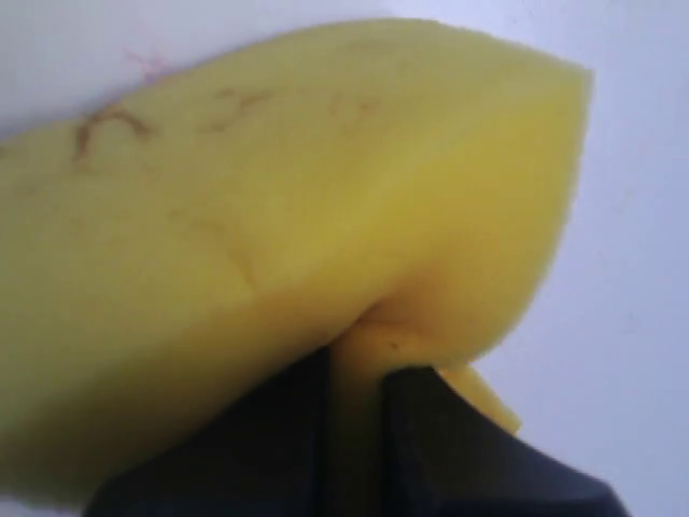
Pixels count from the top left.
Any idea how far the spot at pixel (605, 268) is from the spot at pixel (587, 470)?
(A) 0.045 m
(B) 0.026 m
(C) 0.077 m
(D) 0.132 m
C
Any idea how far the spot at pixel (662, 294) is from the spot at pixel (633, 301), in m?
0.010 m
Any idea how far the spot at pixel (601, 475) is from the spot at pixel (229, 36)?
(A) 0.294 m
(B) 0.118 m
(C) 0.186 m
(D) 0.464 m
C
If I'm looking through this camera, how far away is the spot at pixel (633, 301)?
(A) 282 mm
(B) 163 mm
B
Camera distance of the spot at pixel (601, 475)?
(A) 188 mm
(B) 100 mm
A
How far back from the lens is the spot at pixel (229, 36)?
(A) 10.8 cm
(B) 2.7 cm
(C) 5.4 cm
A
